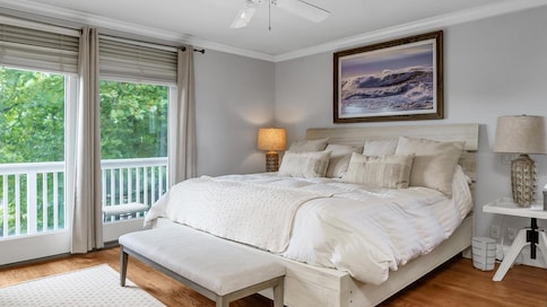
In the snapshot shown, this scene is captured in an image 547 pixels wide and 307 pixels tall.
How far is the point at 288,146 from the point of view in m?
5.44

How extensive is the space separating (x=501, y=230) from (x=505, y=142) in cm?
96

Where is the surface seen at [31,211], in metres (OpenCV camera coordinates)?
(-2.35, 0.57, 3.77)

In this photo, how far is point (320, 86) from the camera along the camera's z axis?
5052mm

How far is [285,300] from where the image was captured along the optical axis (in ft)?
7.55

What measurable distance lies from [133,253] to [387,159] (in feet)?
7.00

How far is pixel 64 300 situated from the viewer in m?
2.66

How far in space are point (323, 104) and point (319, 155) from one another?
1.21 metres

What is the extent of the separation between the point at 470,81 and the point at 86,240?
3.99 meters

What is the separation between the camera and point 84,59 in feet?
12.2

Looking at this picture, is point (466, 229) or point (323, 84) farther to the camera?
point (323, 84)

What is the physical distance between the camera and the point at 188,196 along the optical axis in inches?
131

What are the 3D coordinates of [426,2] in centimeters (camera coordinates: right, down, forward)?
(135, -133, 348)

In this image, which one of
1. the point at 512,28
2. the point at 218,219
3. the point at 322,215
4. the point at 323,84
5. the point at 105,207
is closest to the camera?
the point at 322,215

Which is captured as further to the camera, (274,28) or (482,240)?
(274,28)

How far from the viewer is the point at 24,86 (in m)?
3.60

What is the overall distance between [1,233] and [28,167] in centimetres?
65

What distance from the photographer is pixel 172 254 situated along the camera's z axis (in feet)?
7.74

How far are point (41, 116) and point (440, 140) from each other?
3.86m

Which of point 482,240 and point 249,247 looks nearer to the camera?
point 249,247

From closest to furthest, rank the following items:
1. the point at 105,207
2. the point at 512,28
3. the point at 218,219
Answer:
the point at 218,219
the point at 512,28
the point at 105,207

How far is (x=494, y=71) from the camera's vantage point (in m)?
3.59

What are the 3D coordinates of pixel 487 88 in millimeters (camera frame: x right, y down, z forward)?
(1985, -601, 3640)
